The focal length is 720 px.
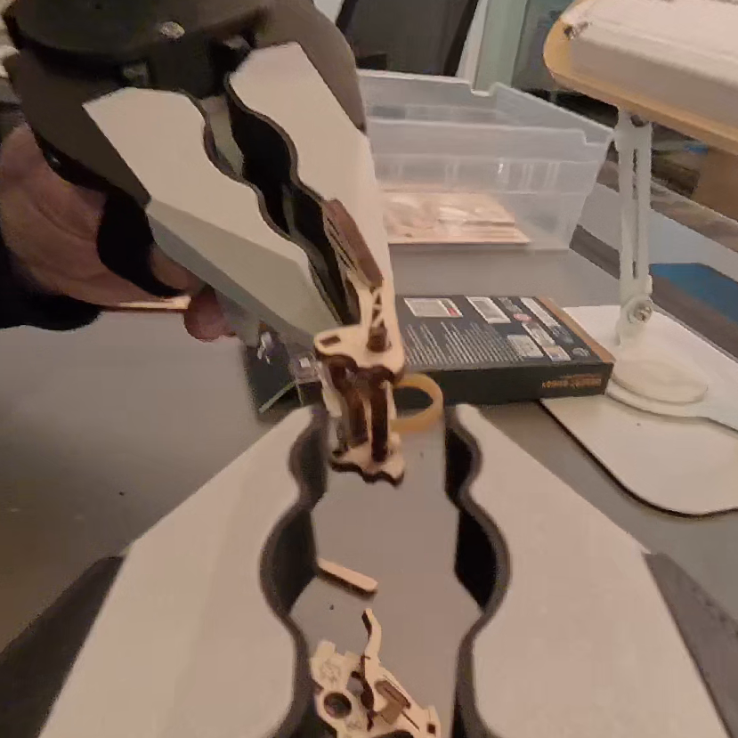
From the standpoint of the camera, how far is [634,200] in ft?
1.51

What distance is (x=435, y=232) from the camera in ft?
2.07

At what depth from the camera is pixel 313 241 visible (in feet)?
0.64

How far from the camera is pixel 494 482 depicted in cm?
10.6

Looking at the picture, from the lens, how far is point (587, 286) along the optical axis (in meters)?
0.60

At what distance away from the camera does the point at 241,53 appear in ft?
0.72
